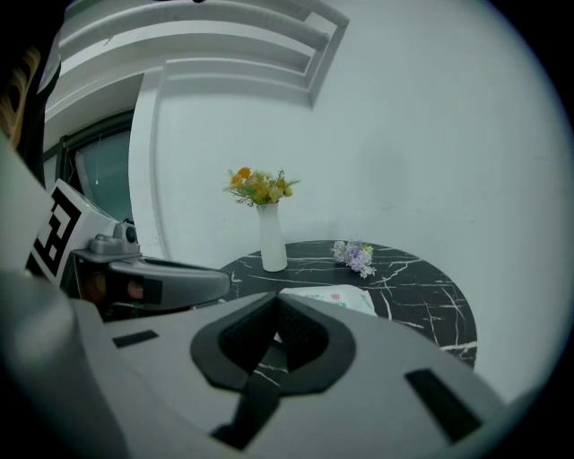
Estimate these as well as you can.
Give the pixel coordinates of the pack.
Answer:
340,298
